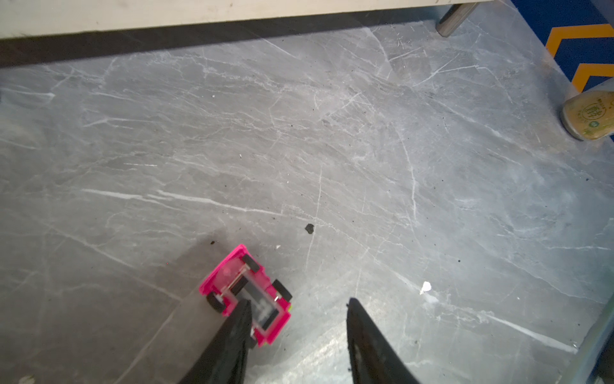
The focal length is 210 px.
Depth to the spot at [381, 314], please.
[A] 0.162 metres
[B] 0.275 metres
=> A
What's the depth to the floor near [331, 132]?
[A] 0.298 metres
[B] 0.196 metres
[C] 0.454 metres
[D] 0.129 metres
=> B
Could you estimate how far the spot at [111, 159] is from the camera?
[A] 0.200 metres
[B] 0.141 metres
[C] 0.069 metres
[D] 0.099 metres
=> B
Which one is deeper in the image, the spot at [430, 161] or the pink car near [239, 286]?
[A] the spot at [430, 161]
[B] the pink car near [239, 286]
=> A
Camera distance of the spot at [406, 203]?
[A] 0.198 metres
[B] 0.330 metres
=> A
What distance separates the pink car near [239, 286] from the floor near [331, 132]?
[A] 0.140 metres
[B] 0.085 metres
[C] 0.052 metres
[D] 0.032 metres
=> A
